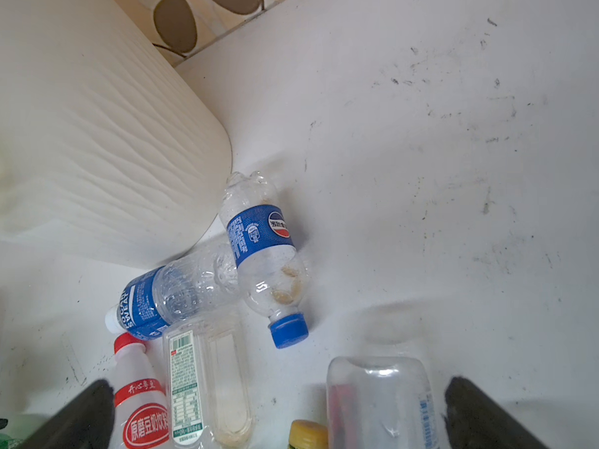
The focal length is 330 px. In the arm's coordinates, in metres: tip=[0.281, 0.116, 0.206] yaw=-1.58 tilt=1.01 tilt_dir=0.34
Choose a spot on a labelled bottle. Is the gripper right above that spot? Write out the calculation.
Labelled bottle: at (187, 288)
Going straight down, the gripper lands at: (404, 393)
Error right in the picture ≈ -0.168 m
Error up in the picture ≈ 0.079 m
Picture right, in the arm's axes = (cos(yaw), sin(yaw)) = (cos(-1.58), sin(-1.58)) = (-0.009, -1.000)
Picture up, in the arm's axes = (-sin(yaw), cos(yaw)) = (1.000, -0.009)
Move = error right × picture right + error up × picture up = -0.168 × (-0.009, -1.000) + 0.079 × (1.000, -0.009) = (0.081, 0.167) m
New position = tip + move = (0.281, 0.116) + (0.081, 0.167) = (0.362, 0.283) m
Length of the move = √(0.081² + 0.167²) = 0.186 m
Lined up (within 0.02 m)? 0.186 ≥ 0.02, so no
